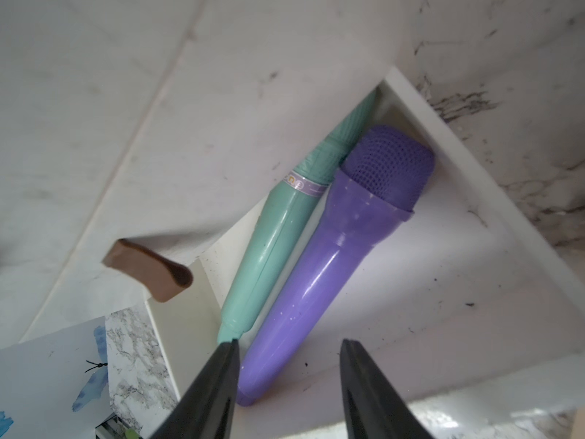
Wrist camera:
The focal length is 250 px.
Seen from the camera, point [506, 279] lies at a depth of 0.147 m.
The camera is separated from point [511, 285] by 0.146 m.
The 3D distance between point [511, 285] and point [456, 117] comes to 0.098 m.
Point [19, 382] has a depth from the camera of 0.389 m.
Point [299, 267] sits 0.170 m from the camera.
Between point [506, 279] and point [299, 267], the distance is 0.121 m.
